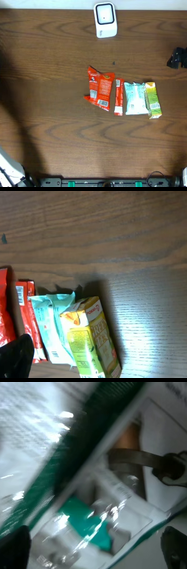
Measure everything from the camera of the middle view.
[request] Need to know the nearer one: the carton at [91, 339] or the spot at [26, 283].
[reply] The carton at [91, 339] is closest.
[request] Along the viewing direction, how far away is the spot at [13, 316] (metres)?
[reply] That's 0.330 metres.
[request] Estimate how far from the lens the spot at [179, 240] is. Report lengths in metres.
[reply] I'd say 0.197 metres.
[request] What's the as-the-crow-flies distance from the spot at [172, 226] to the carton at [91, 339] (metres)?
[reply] Best guess: 0.173 metres.
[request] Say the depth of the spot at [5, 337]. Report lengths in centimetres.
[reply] Estimated at 31.4 centimetres.
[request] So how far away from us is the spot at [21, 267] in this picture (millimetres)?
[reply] Approximately 296 millimetres.
